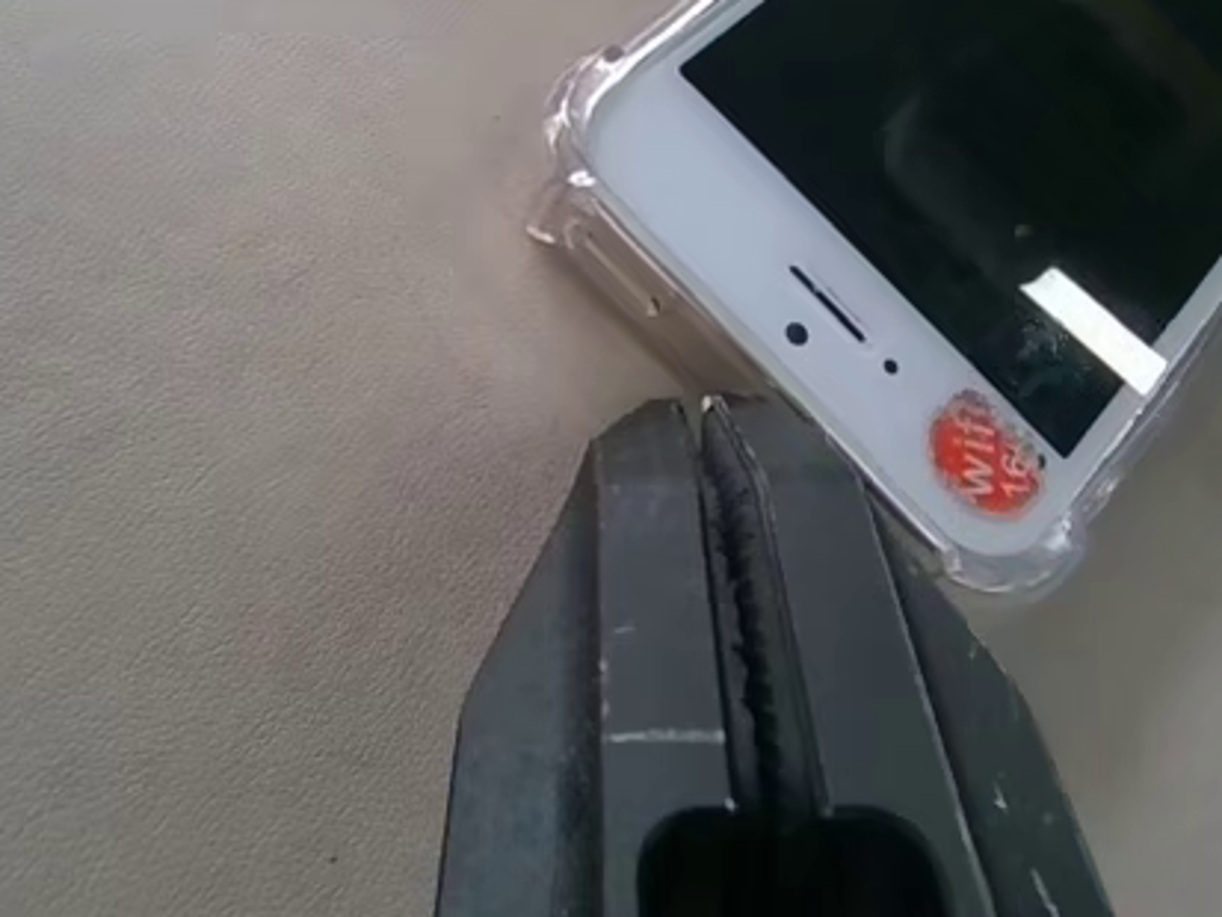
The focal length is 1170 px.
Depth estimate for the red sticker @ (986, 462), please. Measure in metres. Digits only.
0.108
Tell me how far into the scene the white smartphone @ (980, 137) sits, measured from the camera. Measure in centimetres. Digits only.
11.9
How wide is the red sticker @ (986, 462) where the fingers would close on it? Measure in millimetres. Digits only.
12
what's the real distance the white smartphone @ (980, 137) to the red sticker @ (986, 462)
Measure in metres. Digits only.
0.034
